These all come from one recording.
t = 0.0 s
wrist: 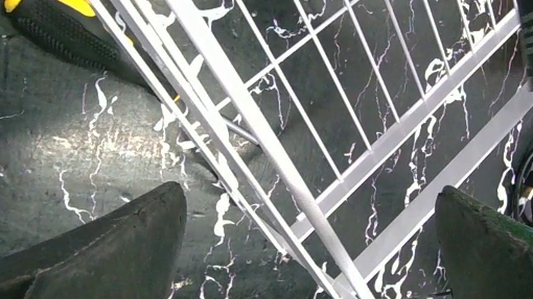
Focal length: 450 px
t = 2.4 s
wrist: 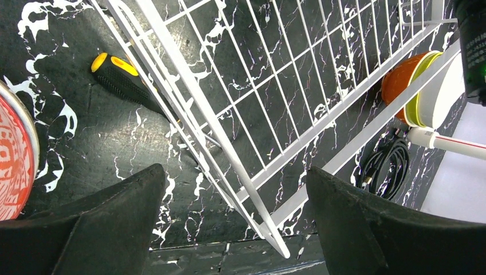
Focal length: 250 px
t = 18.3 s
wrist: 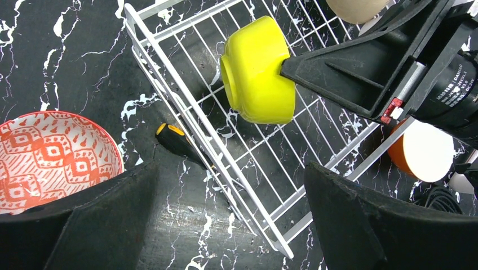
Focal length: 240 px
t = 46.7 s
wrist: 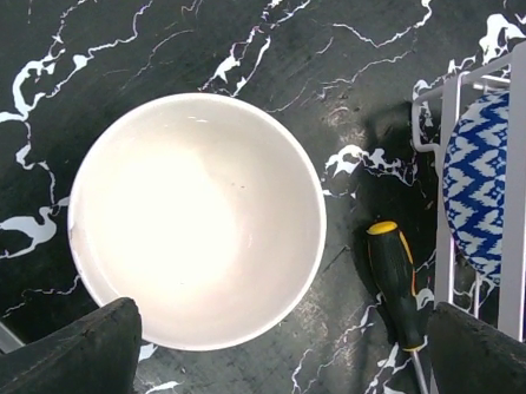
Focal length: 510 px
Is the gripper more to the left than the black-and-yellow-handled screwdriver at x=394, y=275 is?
Yes.
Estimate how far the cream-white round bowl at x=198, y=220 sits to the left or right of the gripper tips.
4.8 centimetres left.
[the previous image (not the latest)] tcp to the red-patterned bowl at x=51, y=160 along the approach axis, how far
5.8 centimetres.
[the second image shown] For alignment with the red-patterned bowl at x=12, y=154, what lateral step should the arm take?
13.8 centimetres left.
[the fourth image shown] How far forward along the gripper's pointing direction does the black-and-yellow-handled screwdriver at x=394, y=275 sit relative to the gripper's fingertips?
10.6 centimetres.
